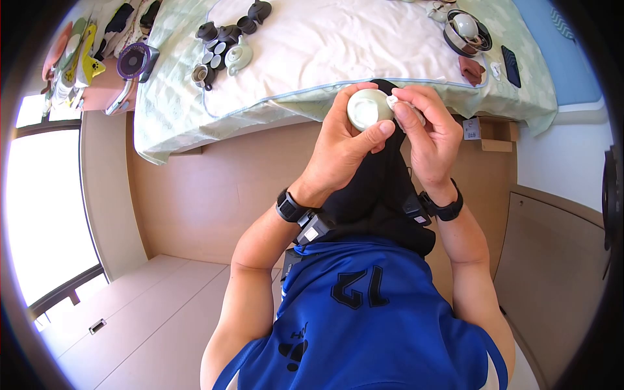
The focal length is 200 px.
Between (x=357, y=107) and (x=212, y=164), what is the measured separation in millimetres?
1154

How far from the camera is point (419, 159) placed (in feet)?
0.72

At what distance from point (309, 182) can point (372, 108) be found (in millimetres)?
124

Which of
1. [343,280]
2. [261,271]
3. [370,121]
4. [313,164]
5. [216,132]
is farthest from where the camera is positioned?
[216,132]

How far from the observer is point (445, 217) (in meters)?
0.26

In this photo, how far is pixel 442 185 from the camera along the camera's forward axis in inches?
9.11

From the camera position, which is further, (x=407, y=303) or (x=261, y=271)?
(x=261, y=271)

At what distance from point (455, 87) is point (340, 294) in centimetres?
61.2

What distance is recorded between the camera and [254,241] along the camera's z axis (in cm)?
32.9

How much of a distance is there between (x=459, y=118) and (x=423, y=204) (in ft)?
3.28

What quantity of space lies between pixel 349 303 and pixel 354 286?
3.4cm

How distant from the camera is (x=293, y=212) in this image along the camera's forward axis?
28.3 centimetres

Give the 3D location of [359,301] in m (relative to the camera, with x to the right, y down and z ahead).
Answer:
(0.072, 0.165, 0.276)

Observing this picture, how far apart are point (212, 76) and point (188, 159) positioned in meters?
0.90

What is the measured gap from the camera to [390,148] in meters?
0.42

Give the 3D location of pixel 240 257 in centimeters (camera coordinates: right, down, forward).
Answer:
(-13.7, 11.5, 34.3)

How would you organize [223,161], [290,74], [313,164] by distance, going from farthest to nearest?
[223,161] → [290,74] → [313,164]

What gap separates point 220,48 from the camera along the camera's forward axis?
0.46 m

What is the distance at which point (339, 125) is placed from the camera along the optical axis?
0.24m

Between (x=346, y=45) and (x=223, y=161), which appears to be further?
(x=223, y=161)

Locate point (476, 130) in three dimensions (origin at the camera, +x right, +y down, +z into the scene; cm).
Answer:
(84.9, -33.9, 74.8)

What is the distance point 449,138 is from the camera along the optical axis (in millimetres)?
189

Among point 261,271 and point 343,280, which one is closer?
point 343,280
